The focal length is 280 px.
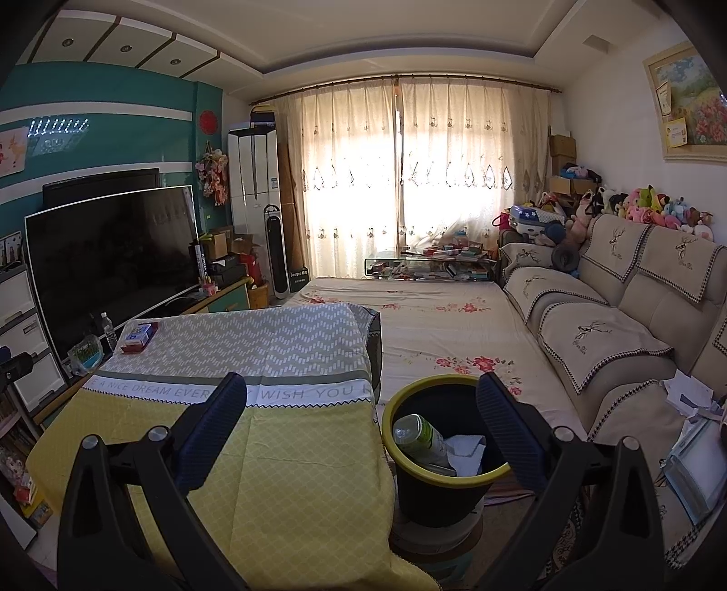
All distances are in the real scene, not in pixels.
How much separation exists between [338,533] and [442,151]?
296.2 cm

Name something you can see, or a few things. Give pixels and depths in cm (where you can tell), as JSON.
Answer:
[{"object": "sofa", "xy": [636, 318]}, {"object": "floral mat", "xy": [432, 318], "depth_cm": 179.8}, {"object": "green label", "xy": [420, 438], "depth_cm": 36.6}]

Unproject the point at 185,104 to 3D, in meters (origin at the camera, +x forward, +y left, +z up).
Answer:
(1.749, 1.634, 1.789)

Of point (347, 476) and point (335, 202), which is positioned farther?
point (335, 202)

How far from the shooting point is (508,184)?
96.23 inches

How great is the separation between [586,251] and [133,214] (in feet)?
10.73

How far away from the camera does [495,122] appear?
2221 millimetres

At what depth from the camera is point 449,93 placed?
7.240 ft

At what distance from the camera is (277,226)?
2508 millimetres

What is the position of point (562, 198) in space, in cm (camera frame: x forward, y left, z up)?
(200.8, -189.5, 92.8)

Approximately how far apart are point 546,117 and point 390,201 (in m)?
2.04

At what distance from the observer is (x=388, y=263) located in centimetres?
279.1

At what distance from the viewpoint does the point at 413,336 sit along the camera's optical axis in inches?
62.64

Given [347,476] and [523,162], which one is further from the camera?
[523,162]

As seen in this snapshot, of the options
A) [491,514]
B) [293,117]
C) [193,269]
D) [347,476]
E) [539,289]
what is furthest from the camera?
[293,117]

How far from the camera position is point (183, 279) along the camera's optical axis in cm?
190.8

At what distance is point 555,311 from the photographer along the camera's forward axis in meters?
1.18

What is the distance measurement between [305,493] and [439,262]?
256.9 centimetres
